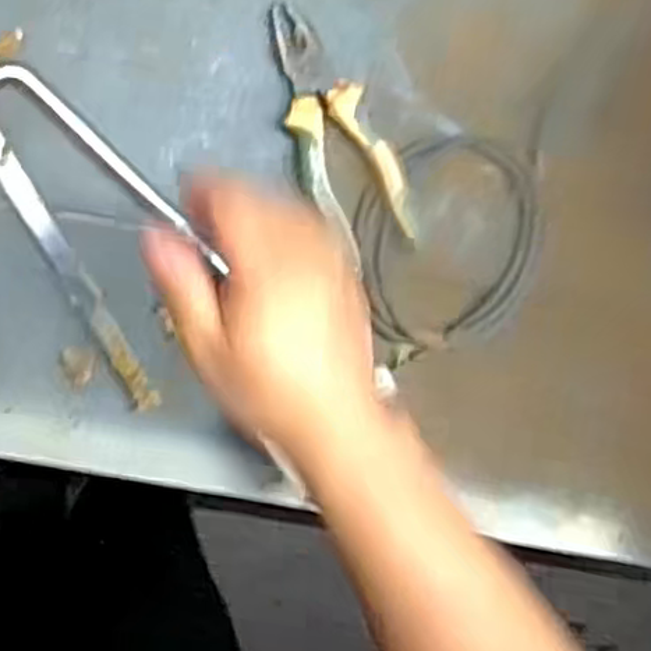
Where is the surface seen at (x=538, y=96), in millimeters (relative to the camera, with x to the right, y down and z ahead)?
(143, -159, 685)

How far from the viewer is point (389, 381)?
0.710 metres

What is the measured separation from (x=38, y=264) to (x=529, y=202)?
1.159 ft

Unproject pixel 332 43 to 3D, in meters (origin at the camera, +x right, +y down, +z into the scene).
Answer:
(0.003, -0.195, 0.653)

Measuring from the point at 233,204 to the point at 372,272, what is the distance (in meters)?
0.260

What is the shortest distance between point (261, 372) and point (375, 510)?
78 millimetres

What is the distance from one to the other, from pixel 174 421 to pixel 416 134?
26.9 centimetres

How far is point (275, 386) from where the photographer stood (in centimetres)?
42.8

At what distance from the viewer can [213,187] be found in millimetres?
443

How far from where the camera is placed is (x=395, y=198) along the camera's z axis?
66.0cm

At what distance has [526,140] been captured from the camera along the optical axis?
69.6 centimetres

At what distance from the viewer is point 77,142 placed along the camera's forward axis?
2.057 ft

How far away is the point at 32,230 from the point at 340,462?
0.328m

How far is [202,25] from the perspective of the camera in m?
0.625

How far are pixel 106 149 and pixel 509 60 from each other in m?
0.283

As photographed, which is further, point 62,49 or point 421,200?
point 421,200

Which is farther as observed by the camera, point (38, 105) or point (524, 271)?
point (524, 271)

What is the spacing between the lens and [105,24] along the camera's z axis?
0.612 m

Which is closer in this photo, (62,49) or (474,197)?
(62,49)

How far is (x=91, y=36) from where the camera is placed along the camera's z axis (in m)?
0.612

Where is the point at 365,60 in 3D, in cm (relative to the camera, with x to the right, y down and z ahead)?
(2.5, -18.5, 66.2)
